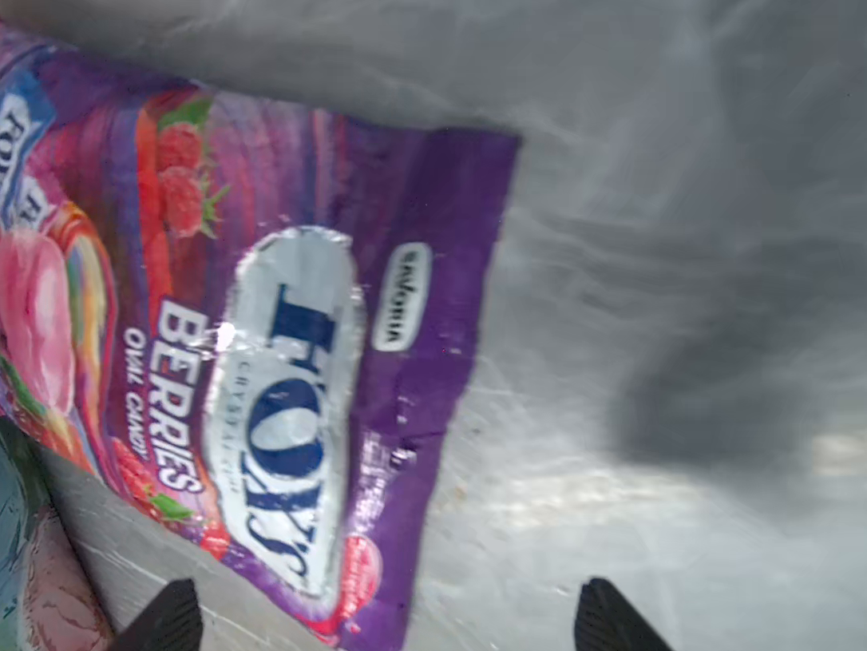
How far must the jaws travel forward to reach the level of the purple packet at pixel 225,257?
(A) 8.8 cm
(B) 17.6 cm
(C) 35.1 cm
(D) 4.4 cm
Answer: (D)
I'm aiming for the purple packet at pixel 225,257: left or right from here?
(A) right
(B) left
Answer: (B)
